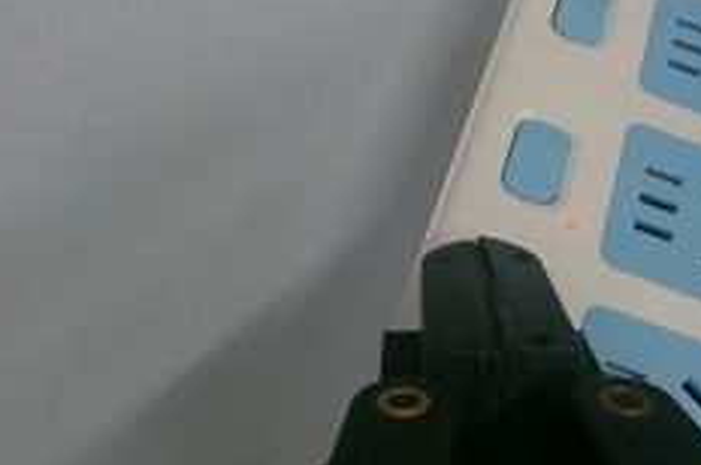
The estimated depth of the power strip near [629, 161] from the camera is 13.1 centimeters.
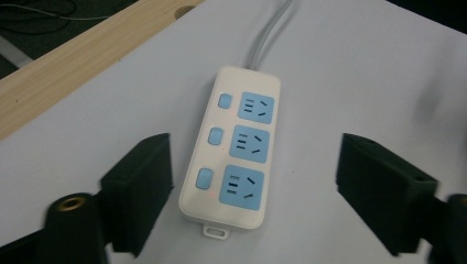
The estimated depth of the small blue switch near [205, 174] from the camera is 20.5 centimeters.
